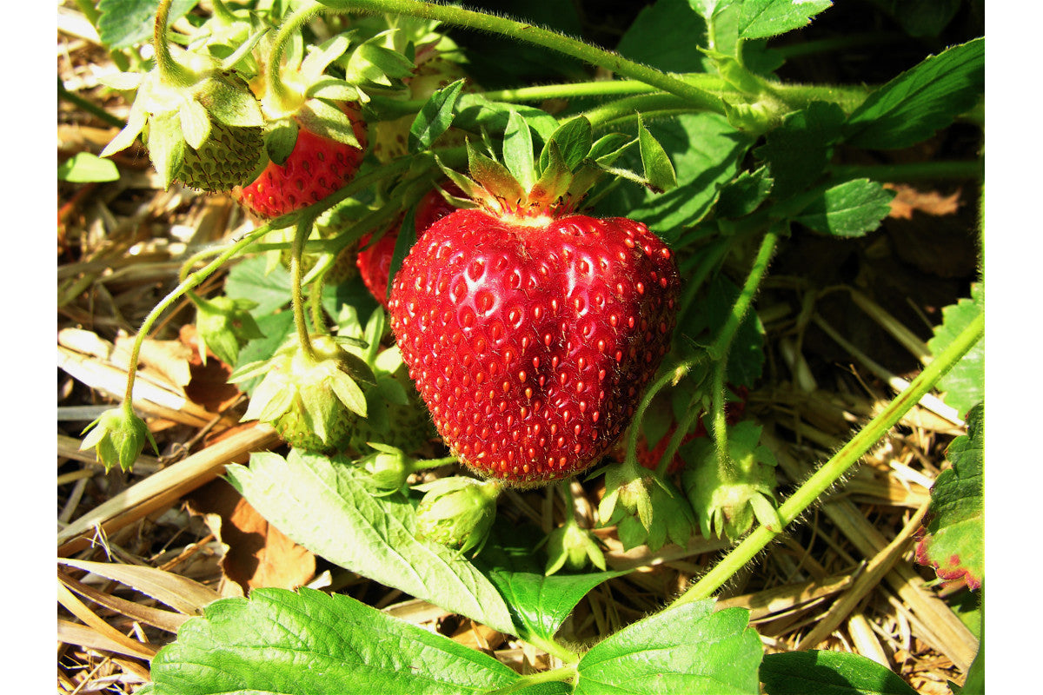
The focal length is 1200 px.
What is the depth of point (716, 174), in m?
0.20
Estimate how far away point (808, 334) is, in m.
0.23
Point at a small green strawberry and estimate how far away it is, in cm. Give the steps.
Pixel: (308, 393)
Endpoints: (229, 380), (365, 402)
Apparent size = √((365 - 229)² + (402 - 380)²) = 138 px
Physical size ≈ 2.1 cm
Distance = focal length × physical size / apparent size = 1200 × 2.1 / 138 = 18.3 cm
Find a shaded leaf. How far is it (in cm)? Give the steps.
Pixel: (364, 531)
Endpoints: (230, 466), (512, 625)
Apparent size = √((512 - 230)² + (625 - 466)²) = 324 px
Physical size ≈ 5.1 cm
Distance = focal length × physical size / apparent size = 1200 × 5.1 / 324 = 18.9 cm
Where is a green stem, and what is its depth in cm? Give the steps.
Pixel: (835, 466)
Endpoints: (669, 606), (982, 325)
Apparent size = √((982 - 669)² + (606 - 325)²) = 421 px
Physical size ≈ 6.2 cm
Distance = focal length × physical size / apparent size = 1200 × 6.2 / 421 = 17.7 cm
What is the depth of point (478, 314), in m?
0.16
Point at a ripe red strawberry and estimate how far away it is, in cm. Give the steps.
Pixel: (534, 334)
Endpoints: (434, 420), (651, 233)
Apparent size = √((651 - 434)² + (420 - 233)²) = 286 px
Physical size ≈ 4.0 cm
Distance = focal length × physical size / apparent size = 1200 × 4.0 / 286 = 16.8 cm
